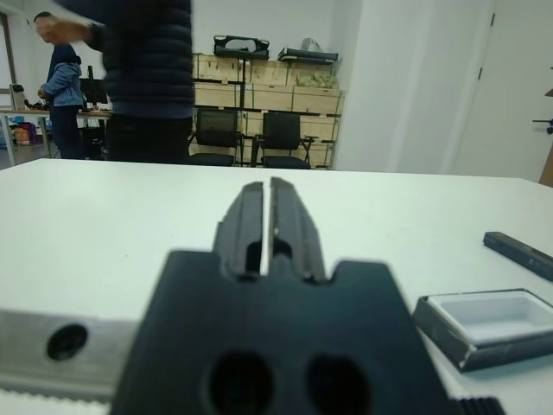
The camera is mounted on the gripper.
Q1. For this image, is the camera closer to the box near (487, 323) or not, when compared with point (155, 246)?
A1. Yep.

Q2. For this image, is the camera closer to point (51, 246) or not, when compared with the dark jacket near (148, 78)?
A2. Yep.

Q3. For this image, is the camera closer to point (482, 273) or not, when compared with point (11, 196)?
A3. Yep.

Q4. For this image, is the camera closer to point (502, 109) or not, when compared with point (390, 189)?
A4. Nope.

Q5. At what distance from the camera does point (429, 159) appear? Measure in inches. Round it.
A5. 122 inches, roughly.

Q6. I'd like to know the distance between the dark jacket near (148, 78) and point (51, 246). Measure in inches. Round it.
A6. My estimate is 30 inches.

